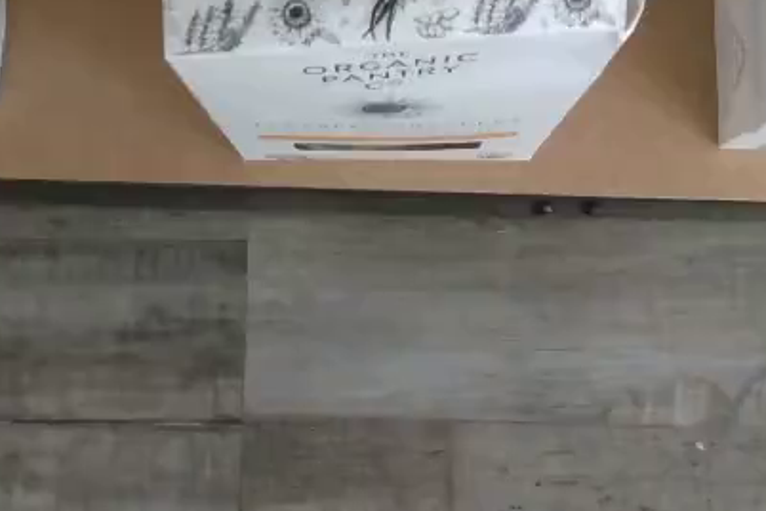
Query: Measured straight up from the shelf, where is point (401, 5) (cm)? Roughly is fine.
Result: 19
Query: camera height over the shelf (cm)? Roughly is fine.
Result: 47
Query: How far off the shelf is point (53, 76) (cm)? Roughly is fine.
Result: 0
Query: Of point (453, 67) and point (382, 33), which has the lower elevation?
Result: point (453, 67)
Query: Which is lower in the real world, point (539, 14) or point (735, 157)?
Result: point (735, 157)
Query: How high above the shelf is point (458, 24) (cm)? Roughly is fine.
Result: 18
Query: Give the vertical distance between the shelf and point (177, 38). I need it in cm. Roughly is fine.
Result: 18
